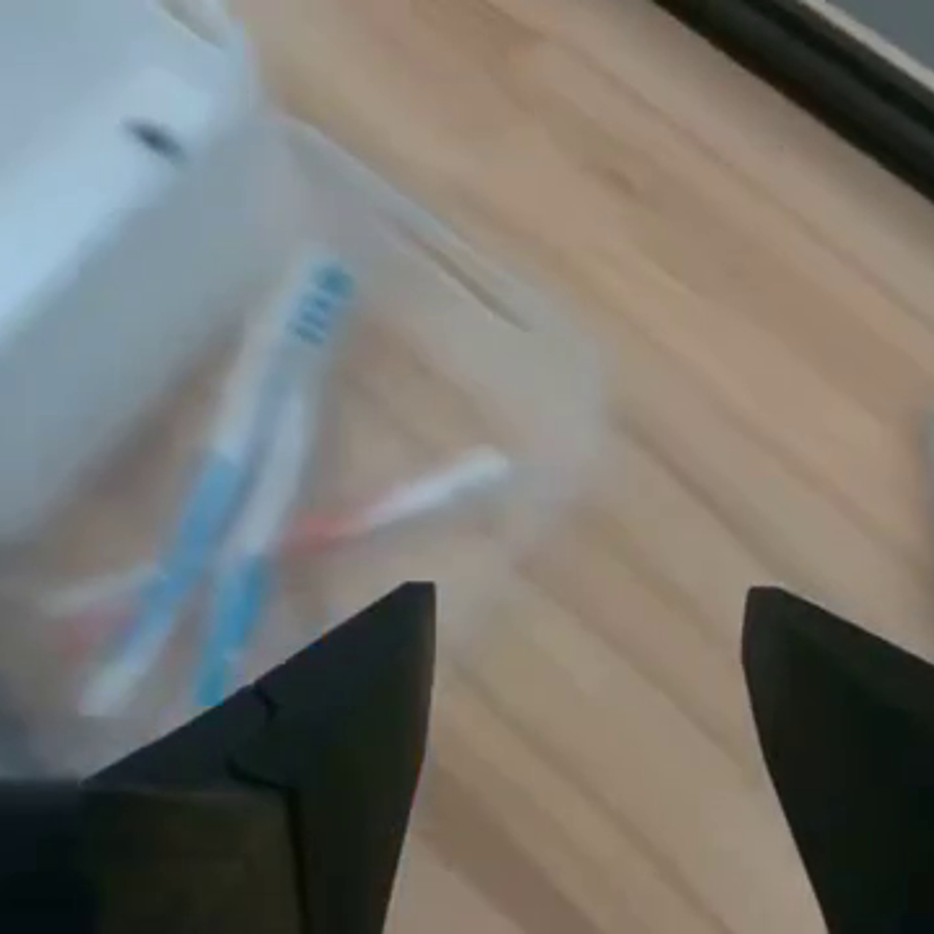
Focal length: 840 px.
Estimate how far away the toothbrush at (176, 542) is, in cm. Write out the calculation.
Actual size ≈ 18.6 cm
Edges: (86, 714), (328, 255)
Size in pixels = √((328 − 86)² + (714 − 255)²) = 519 px
Depth = focal length × actual size ÷ size in pixels = 840 × 18.6 ÷ 519 = 30.1 cm
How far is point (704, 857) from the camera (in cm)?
26.2
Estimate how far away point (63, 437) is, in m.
0.271
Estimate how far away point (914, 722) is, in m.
0.067
